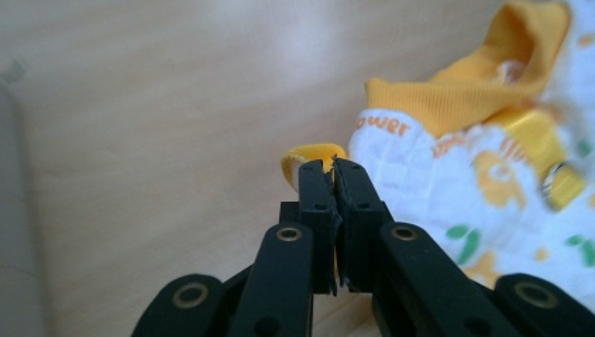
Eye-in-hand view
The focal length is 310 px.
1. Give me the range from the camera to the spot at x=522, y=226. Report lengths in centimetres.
Roughly 11.6 cm.
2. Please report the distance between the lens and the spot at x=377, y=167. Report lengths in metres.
Roughly 0.110 m.
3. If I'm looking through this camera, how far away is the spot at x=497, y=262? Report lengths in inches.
Roughly 4.3 in.
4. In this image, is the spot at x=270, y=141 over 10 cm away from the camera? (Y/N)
Y.
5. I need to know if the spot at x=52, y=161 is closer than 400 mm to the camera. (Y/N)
Y.
